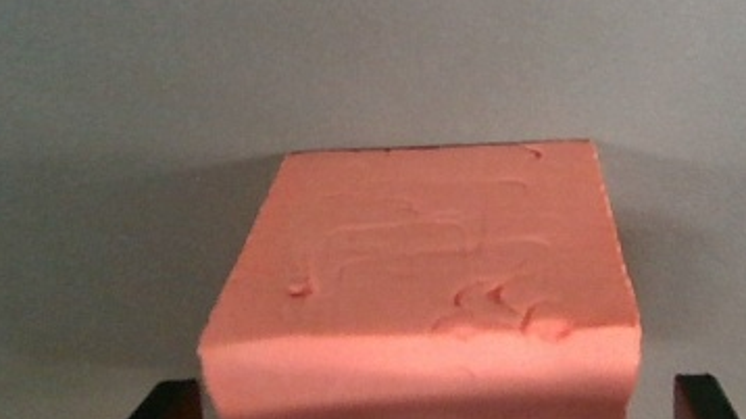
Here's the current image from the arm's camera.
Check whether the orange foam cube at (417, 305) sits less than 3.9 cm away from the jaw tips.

nope

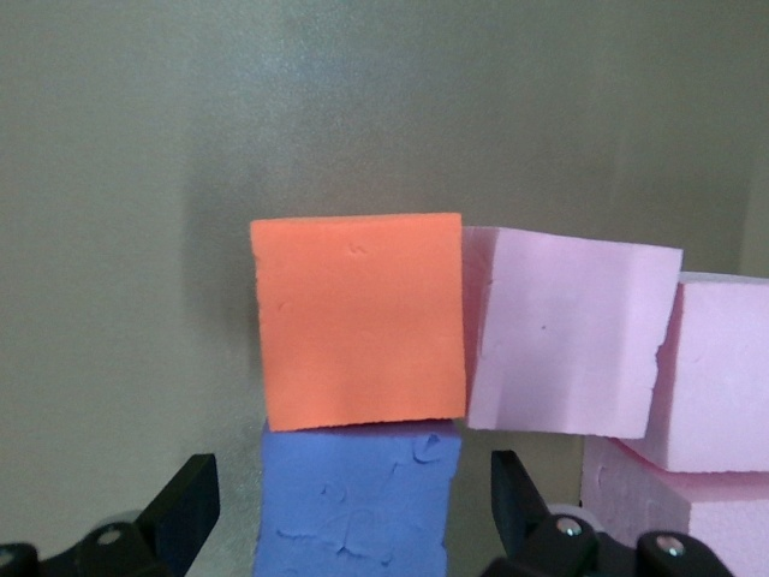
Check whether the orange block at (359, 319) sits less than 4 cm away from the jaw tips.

nope

